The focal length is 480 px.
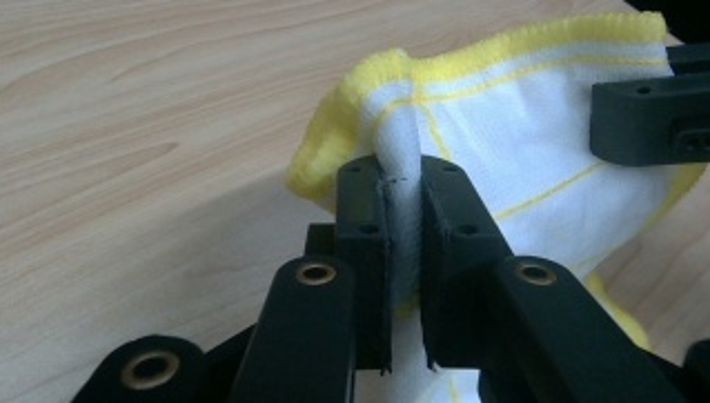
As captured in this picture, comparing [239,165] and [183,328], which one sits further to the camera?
[239,165]

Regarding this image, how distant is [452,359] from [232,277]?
114mm

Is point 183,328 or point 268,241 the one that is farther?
point 268,241

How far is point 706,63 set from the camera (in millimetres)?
114

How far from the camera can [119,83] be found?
21.5cm

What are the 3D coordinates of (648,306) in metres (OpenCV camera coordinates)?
(0.132, 0.047, 0.219)

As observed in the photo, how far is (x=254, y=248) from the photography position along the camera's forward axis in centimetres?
18.6

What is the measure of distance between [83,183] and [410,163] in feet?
0.48

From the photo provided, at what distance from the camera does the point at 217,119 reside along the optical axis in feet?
0.71

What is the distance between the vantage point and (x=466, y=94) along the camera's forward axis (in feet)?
0.37

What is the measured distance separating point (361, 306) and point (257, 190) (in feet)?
0.43

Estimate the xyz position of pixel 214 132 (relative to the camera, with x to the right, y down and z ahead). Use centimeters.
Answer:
(-6.3, -3.1, 21.3)

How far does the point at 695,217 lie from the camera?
0.26 meters

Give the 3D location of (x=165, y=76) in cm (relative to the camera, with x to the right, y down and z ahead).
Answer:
(-8.9, -5.9, 22.4)

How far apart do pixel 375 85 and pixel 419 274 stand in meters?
0.04

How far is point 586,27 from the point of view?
108mm

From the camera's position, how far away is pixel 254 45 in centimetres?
25.3

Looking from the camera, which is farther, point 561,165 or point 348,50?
point 348,50

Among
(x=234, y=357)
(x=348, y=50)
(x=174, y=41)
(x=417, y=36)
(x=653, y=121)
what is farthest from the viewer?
(x=417, y=36)

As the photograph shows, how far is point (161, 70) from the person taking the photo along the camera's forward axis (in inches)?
8.89

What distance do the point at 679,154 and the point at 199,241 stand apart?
0.501 ft

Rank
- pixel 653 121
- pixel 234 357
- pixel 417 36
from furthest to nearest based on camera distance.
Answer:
pixel 417 36, pixel 653 121, pixel 234 357

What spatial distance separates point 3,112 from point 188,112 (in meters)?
0.07
